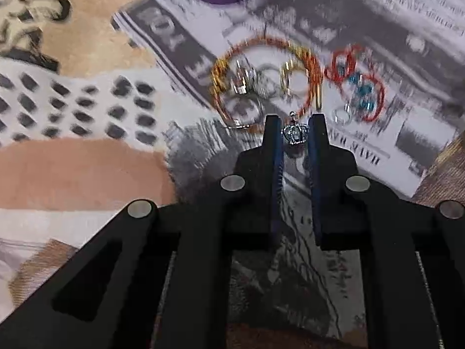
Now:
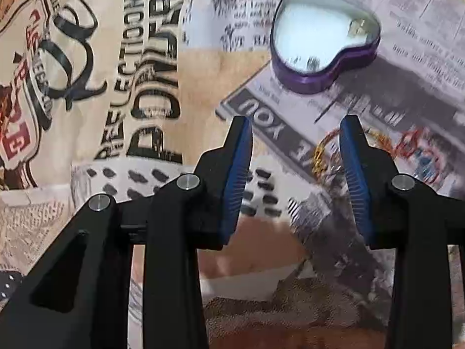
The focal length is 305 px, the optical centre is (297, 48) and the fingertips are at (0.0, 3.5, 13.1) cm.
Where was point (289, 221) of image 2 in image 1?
[165, 151]
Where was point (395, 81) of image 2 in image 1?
out of view
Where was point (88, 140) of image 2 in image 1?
out of view
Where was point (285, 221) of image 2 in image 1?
[159, 150]
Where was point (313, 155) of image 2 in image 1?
[213, 71]
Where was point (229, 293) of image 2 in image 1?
[66, 236]
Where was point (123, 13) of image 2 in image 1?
out of view
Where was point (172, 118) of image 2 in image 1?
[59, 21]
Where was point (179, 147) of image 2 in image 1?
[58, 53]
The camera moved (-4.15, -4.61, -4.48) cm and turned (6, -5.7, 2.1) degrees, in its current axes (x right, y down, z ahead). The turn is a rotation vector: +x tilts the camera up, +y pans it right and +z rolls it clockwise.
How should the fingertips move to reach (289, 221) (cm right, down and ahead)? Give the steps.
Same point in image 1: (165, 151)
Lens distortion: too large to triangulate
Estimated depth ~ 16.8 cm
Right of the camera ~ -0.5 cm
Down from the camera ~ 10.8 cm
From the fingertips = (right, down, depth) - fingertips = (-0.5, 10.8, 16.8) - (0.0, 3.5, 13.1) = (-0.5, 7.3, 3.7) cm
Between the fingers? no
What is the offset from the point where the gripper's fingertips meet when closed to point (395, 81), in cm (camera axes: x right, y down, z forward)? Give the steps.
Same point in image 1: out of view, so can't triangulate
Estimated depth ~ 25.9 cm
Right of the camera ~ 8.7 cm
Down from the camera ~ 2.9 cm
From the fingertips = (right, down, depth) - fingertips = (8.7, 2.9, 25.9) - (0.0, 3.5, 13.1) = (8.7, -0.6, 12.8) cm
Between the fingers? no
